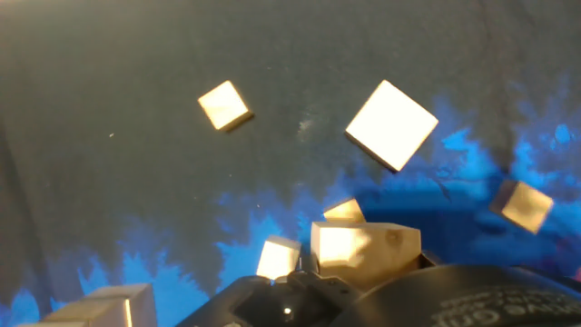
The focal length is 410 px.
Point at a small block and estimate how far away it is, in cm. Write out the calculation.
Location: (346, 213)
Edge pixels: (325, 210), (360, 210)
Size in pixels = 360 - 325 = 35 px
Real size ~ 2.9 cm
Depth = focal length * real size / size in pixels = 410 * 2.9 / 35 = 34.0 cm
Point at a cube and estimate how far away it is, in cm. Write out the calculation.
Location: (519, 203)
Edge pixels: (512, 222), (531, 187)
Size in pixels = sqrt((531 - 512)**2 + (222 - 187)**2) = 40 px
Real size ~ 3.1 cm
Depth = focal length * real size / size in pixels = 410 * 3.1 / 40 = 31.8 cm
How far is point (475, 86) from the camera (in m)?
0.35
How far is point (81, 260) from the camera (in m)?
0.38
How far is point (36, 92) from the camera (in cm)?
37.8
